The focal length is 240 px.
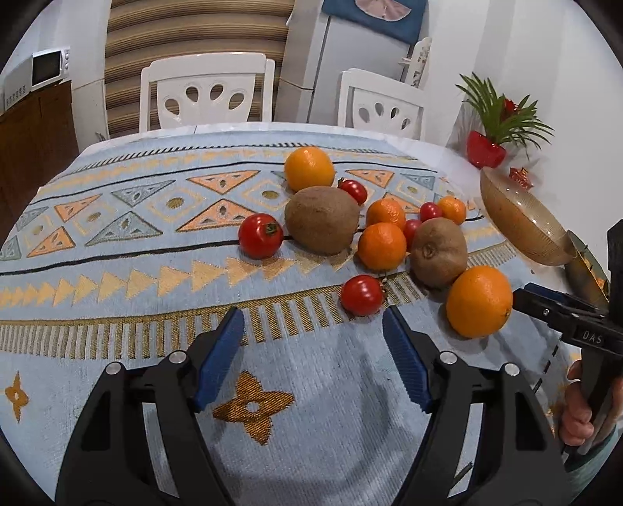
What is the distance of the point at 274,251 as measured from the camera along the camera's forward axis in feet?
0.58

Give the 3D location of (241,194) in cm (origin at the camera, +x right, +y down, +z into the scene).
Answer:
(-7.1, -5.6, 23.5)

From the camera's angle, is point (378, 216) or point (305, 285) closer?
point (305, 285)

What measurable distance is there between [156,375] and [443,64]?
107.4cm

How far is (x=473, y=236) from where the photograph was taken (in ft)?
0.90

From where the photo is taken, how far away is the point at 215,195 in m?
0.23

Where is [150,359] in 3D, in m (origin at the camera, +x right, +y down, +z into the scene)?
(-0.096, 0.065, 0.109)

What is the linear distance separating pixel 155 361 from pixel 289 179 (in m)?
0.20

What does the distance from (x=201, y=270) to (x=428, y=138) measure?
93.8cm

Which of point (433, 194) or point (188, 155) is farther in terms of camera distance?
point (433, 194)

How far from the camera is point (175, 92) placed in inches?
17.74

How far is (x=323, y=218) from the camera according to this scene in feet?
0.58

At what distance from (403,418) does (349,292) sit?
0.09m

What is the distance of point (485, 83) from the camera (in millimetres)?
488

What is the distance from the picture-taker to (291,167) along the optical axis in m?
0.23

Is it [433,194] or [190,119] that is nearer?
[433,194]

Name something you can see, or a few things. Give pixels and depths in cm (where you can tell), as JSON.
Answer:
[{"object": "big orange", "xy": [479, 301], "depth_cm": 13.5}, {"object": "green plant", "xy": [495, 122], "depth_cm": 52.5}, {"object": "amber glass bowl", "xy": [518, 222]}]

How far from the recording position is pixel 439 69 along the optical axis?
0.63 meters
